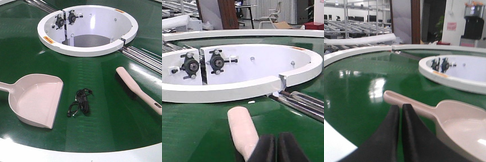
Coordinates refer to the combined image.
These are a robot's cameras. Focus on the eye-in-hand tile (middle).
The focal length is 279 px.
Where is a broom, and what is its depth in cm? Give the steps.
Location: (241, 123)
Edges: (232, 137), (255, 128)
Span in the image = sqrt((255 - 232)**2 + (137 - 128)**2) = 25 px
Real span ~ 3.8 cm
Depth = focal length * real span / span in the image = 279 * 3.8 / 25 = 42.4 cm
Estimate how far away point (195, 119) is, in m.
0.599
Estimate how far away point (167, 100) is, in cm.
68.0
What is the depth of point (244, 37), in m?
1.732
